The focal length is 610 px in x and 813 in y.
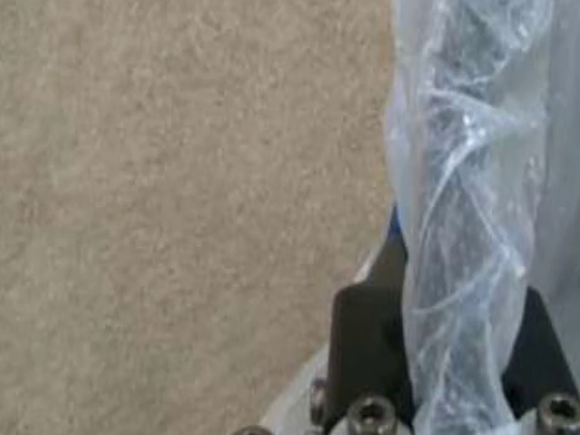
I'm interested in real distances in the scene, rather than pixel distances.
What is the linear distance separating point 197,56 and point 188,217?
8.1 cm

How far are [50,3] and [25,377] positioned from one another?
0.176 metres

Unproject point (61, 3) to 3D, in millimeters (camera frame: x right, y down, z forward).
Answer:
(-137, -98, 402)

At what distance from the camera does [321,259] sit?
1.121 feet

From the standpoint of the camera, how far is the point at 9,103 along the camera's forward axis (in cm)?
38.1

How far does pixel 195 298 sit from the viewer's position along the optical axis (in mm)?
339

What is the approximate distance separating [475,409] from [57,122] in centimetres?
33.2

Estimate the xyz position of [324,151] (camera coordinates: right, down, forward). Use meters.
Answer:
(0.023, -0.029, 0.367)

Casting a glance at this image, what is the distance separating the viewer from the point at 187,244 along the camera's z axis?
35.0 cm

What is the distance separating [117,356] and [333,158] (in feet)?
0.482

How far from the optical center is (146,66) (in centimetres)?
38.7

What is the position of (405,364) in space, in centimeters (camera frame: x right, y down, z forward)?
(2.1, 2.0, 10.8)

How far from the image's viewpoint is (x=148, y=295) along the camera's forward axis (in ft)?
1.118

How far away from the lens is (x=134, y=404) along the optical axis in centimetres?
32.0

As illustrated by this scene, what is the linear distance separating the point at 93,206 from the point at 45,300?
0.046m

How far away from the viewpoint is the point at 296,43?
391mm

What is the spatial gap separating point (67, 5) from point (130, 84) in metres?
0.059

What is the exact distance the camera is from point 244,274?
34.2 cm
